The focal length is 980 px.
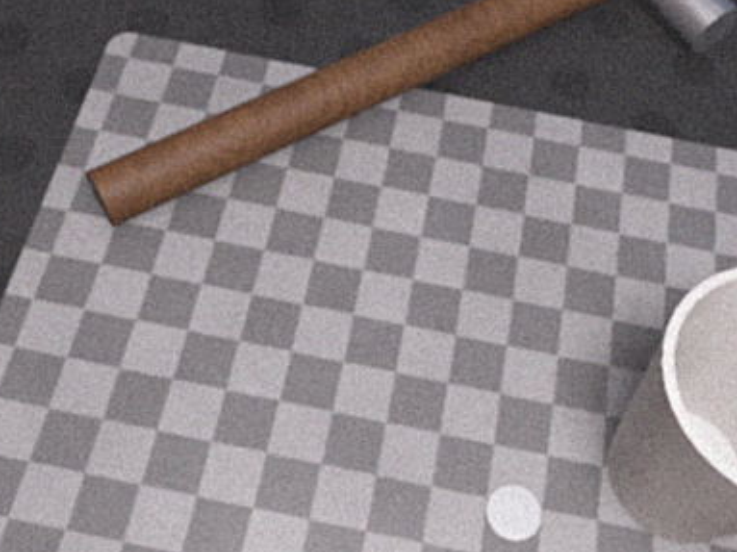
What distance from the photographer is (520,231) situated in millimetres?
417

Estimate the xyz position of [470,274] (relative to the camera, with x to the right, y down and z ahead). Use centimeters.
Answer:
(4.2, -0.1, 40.6)

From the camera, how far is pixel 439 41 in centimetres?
43.0

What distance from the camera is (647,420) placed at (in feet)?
1.009

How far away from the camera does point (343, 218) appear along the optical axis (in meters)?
0.414

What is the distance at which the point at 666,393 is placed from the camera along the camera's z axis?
0.932ft

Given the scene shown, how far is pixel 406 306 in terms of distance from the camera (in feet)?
1.302

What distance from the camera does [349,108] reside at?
16.53 inches

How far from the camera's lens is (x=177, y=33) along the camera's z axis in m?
0.454

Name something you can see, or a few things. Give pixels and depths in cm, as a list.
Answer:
- hammer [433, 50]: 42.9 cm
- coin [512, 512]: 35.9 cm

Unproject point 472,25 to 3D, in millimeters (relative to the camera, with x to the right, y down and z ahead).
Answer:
(46, -112, 435)
